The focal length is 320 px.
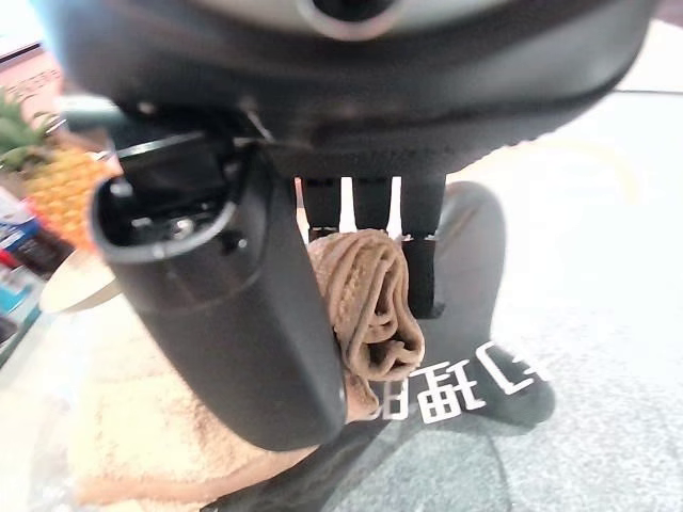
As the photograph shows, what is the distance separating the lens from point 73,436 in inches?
4.50

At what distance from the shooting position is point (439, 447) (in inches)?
4.78

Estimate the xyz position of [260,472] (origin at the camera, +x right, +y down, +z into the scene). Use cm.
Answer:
(-2.6, 6.7, 10.6)

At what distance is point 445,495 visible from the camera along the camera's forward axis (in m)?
0.112

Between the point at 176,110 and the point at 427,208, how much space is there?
0.086 meters

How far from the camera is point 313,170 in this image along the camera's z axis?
0.071 metres

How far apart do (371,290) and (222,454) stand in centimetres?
7.3

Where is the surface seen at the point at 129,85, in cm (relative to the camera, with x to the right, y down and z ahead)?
(-3.2, -2.8, 5.0)

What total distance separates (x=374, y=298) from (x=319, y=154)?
0.046m

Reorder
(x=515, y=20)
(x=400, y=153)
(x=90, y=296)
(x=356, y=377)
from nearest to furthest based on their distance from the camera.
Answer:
(x=515, y=20) → (x=400, y=153) → (x=356, y=377) → (x=90, y=296)

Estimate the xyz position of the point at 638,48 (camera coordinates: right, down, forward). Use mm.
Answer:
(48, -35, 51)

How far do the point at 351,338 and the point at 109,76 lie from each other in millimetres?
76

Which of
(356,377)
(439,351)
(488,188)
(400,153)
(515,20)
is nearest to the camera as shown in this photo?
(515,20)

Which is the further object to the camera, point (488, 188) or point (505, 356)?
point (488, 188)

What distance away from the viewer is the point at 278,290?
64mm

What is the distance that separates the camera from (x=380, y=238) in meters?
0.098

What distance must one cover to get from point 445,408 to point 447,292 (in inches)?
1.94

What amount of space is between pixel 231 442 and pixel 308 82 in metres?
0.108

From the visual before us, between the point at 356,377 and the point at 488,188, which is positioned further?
the point at 488,188

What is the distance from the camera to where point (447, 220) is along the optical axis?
0.182m

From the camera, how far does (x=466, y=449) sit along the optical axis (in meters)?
0.117

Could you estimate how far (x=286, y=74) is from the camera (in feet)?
0.156

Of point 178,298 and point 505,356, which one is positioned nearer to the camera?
point 178,298
